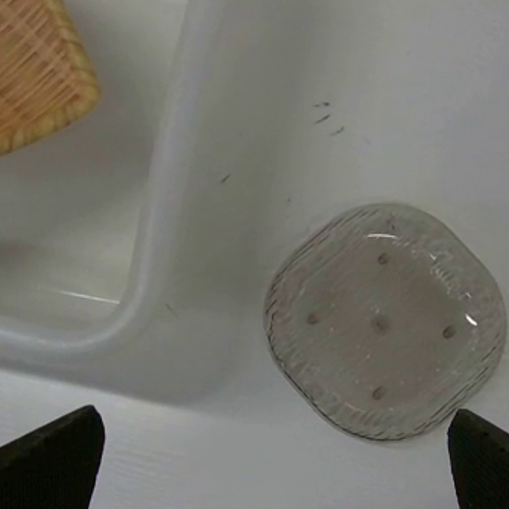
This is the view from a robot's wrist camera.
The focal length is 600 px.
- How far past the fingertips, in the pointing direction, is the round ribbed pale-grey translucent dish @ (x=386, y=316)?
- 0.189 metres
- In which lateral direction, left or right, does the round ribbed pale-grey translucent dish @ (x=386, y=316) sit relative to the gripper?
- Right
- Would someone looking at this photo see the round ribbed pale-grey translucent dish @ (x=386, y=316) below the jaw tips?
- No
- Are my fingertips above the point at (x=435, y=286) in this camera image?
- No
